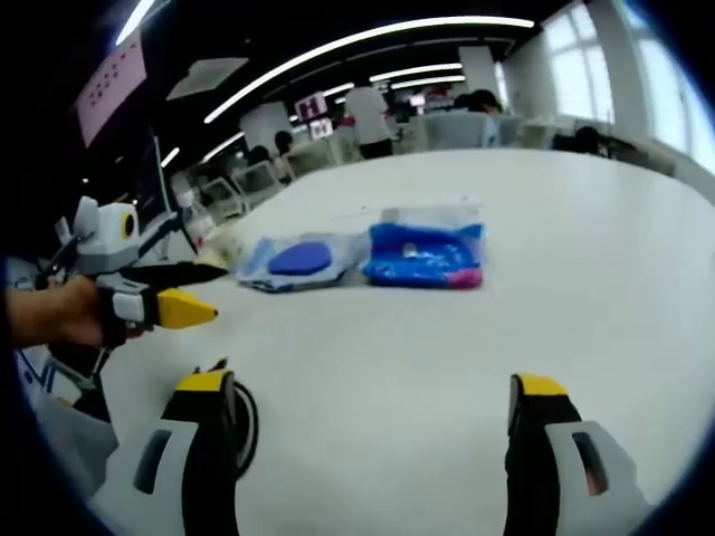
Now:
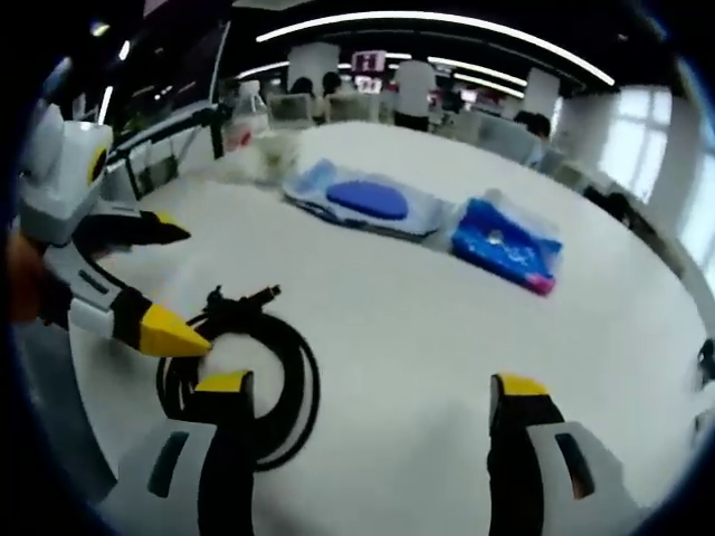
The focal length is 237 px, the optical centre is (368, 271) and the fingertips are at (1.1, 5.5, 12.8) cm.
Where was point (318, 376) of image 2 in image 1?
[258, 428]
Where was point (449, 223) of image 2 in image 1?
[361, 256]
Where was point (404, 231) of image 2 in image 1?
[323, 280]
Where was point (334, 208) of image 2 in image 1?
[272, 279]
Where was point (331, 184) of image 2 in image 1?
[270, 259]
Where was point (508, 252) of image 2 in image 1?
[425, 260]
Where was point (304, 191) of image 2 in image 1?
[250, 273]
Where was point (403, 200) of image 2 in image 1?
[327, 249]
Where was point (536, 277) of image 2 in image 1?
[458, 273]
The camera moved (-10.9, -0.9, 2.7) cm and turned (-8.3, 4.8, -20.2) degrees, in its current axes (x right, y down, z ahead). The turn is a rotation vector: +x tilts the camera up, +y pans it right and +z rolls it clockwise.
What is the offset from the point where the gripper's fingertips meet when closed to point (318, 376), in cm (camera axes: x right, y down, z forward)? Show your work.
Match in image 1: (258, 428)
Lens distortion: too large to triangulate
Estimated depth ≈ 13.5 cm
Right of the camera ≈ -3.1 cm
Down from the camera ≈ 6.5 cm
Offset = (right, down, depth) − fingertips = (-3.1, 6.5, 13.5) − (1.1, 5.5, 12.8) = (-4.2, 1.0, 0.7) cm
If I closed now, would that point be between the fingertips? maybe
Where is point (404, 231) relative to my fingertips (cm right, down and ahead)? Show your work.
Match in image 1: (323, 280)
Lens distortion: small
Without the rotation = (323, 280) rotated by (8.3, -4.8, 20.2) degrees = (308, 226)
Shift in x = 308 − 404 = -96 px
Pixels from centre = 308 − 368 = -60 px
Depth = (focal length × move right − pixels from centre × move ahead) ÷ shift = (237 × (-10.9) − (-60) × 2.7) ÷ (-96) = (-2583.3 − (-162)) ÷ (-96) = -2421.3 ÷ (-96) = 25.2 cm
Right of the camera ≈ 4.0 cm
Down from the camera ≈ -4.3 cm
Offset = (right, down, depth) − fingertips = (4.0, -4.3, 25.2) − (1.1, 5.5, 12.8) = (2.9, -9.8, 12.4) cm
If I closed now, would that point be between the fingertips? no
